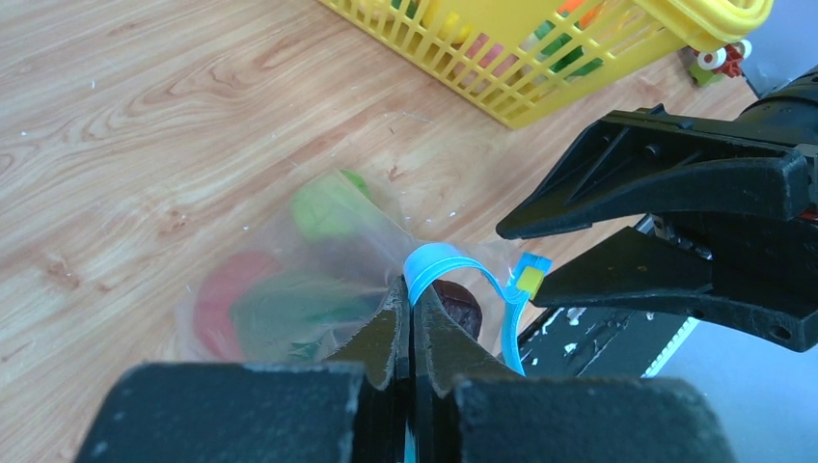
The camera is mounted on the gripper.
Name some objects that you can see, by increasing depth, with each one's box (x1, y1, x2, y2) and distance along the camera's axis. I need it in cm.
- green toy: [523, 13, 603, 85], 31.2 cm
- red toy: [193, 252, 282, 361], 34.5 cm
- yellow plastic basket: [319, 0, 773, 128], 34.5 cm
- green toy: [230, 272, 378, 362], 34.8 cm
- green toy: [289, 171, 376, 241], 38.1 cm
- red toy: [691, 40, 751, 85], 50.5 cm
- green toy: [689, 62, 726, 86], 53.1 cm

